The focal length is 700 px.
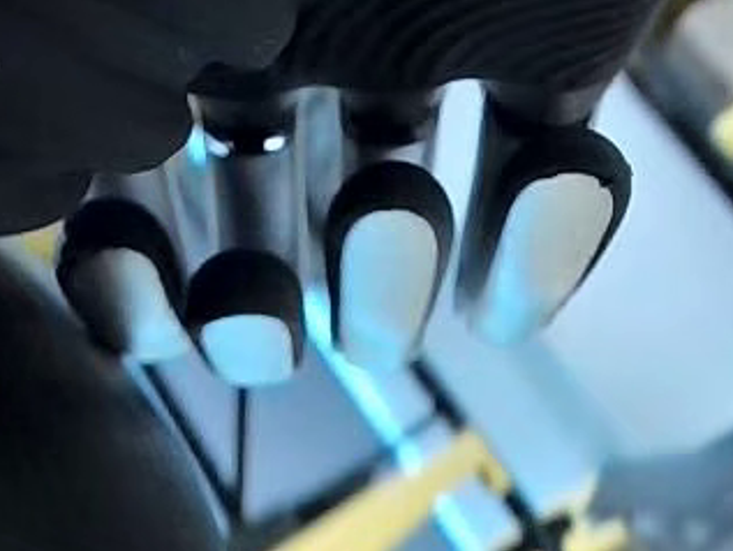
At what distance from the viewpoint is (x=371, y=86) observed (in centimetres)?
8.5

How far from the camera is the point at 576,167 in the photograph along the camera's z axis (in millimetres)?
95

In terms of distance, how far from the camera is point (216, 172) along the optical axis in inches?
4.17

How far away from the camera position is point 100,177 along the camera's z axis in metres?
0.10

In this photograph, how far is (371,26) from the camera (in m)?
0.08

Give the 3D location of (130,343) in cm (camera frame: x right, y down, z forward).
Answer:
(-3.7, 1.0, 10.5)

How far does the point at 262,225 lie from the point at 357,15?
0.04 metres

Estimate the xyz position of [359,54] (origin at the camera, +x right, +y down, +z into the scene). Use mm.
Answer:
(-1, -23, 79)

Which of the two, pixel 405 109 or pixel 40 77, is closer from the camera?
pixel 40 77

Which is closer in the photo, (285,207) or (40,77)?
(40,77)

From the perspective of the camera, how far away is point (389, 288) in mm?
105

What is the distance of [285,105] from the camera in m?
0.10

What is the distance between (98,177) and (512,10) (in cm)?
5.7

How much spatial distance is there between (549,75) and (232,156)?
43mm

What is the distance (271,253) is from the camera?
11.3 centimetres

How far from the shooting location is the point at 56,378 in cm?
9.5

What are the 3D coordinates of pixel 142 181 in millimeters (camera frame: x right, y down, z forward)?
(-32, -14, 100)

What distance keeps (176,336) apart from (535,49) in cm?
6.4
